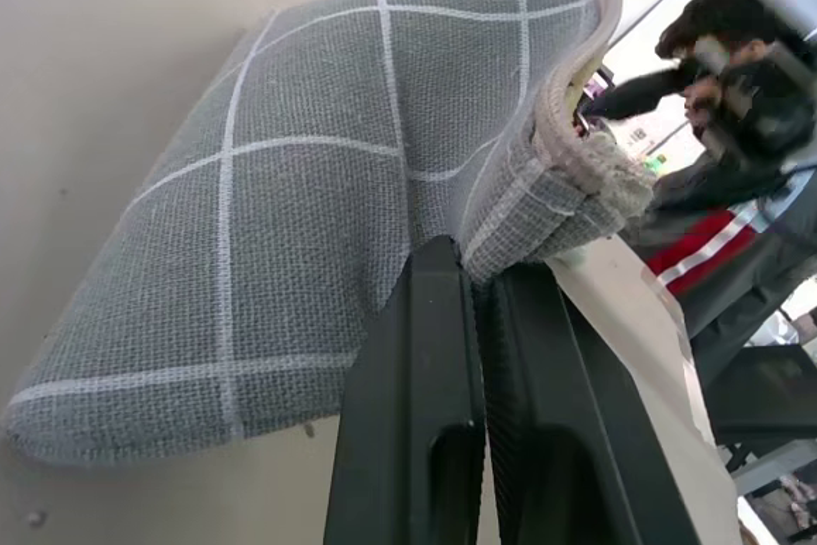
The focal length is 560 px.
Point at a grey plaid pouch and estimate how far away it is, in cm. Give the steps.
Position in the image: (343, 225)
Edges: (6, 407), (621, 9)
Size in the image = sqrt((621 - 6)^2 + (407 - 9)^2) = 733 px
Real size: about 13.2 cm
Depth = focal length * real size / size in the image = 560 * 13.2 / 733 = 10.1 cm
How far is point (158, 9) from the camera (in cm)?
20.5
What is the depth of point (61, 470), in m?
0.078
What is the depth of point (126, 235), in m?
0.104
